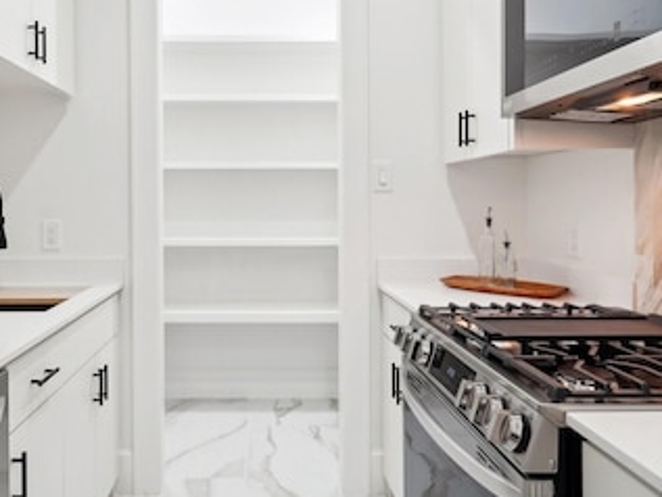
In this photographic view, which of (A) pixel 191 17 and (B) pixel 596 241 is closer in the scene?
(B) pixel 596 241

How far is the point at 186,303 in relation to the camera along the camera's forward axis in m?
3.56

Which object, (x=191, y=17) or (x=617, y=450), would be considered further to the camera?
(x=191, y=17)

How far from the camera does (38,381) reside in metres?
1.52

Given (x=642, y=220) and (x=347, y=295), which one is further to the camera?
(x=347, y=295)

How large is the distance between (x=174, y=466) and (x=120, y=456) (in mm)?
343

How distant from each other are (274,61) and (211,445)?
210cm

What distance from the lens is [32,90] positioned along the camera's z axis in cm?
233

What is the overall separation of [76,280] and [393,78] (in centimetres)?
152

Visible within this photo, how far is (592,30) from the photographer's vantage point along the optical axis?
4.53 feet

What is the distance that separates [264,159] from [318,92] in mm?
499

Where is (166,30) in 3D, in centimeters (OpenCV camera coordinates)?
(-98, -130, 358)

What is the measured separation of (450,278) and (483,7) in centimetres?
101

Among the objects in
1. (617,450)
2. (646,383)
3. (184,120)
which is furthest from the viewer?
(184,120)

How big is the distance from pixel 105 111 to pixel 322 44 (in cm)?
153

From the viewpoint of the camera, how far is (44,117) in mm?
2407

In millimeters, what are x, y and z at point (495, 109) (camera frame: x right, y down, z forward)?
(512, -444, 2047)

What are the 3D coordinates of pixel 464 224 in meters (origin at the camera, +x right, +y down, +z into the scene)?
(0.53, -0.11, 2.66)

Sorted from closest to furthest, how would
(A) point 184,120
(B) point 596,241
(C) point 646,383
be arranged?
(C) point 646,383 < (B) point 596,241 < (A) point 184,120

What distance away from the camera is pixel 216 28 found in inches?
142

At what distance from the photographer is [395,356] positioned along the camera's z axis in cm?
237

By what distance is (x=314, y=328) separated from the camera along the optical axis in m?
3.73

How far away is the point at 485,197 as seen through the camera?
2.65 metres
